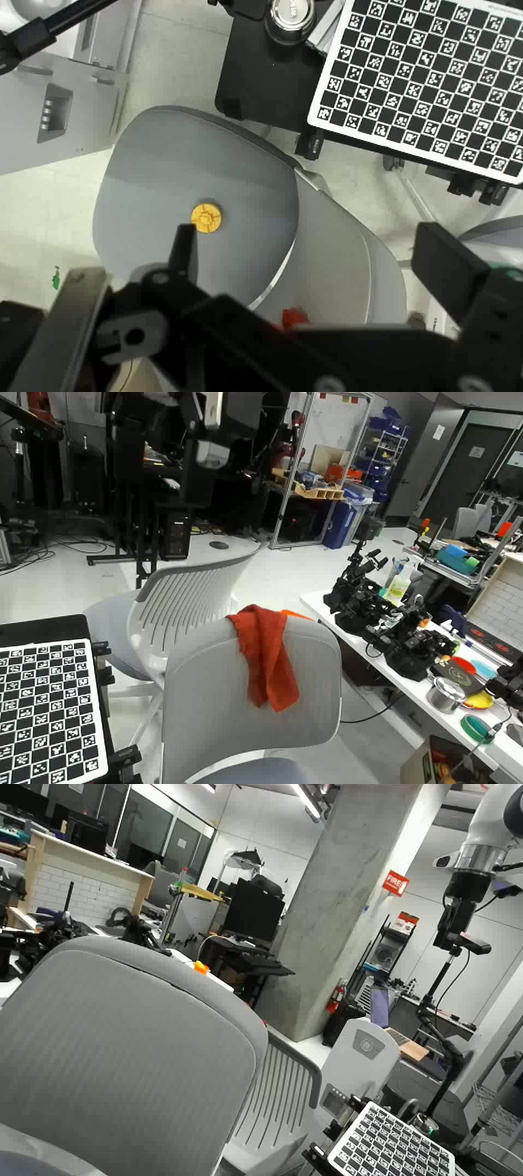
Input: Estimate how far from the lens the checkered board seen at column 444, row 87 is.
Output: 57.4 centimeters
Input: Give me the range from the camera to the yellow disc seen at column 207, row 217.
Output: 96.3 centimeters
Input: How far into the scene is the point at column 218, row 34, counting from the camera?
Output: 131.5 centimeters
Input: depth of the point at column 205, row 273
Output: 100.1 centimeters
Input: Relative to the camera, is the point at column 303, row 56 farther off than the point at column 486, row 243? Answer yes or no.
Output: no
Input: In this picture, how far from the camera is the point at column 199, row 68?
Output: 133.8 centimeters
